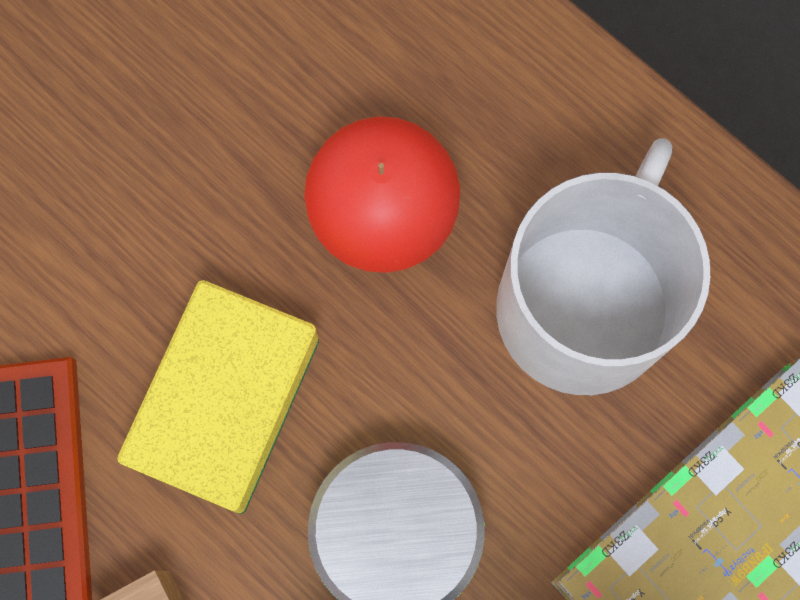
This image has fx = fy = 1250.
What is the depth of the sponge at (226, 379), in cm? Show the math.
True span ≈ 9.9 cm
Opposite edges: (179, 488), (260, 303)
Apparent span = √((260 - 179)² + (488 - 303)²) = 202 px
Distance from the camera = focal length × true span / apparent span = 1250 × 9.9 / 202 = 61.3 cm
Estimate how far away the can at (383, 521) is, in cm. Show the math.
True span ≈ 8.3 cm
Opposite edges: (309, 521), (483, 521)
Apparent span = 483 - 309 = 174 px
Distance from the camera = focal length × true span / apparent span = 1250 × 8.3 / 174 = 59.6 cm
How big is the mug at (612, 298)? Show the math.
True span ≈ 9.4 cm
Opposite edges: (560, 184), (645, 369)
Apparent span = √((645 - 560)² + (369 - 184)²) = 204 px
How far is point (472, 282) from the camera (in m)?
0.659
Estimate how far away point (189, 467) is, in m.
0.605
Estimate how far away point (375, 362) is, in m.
0.650
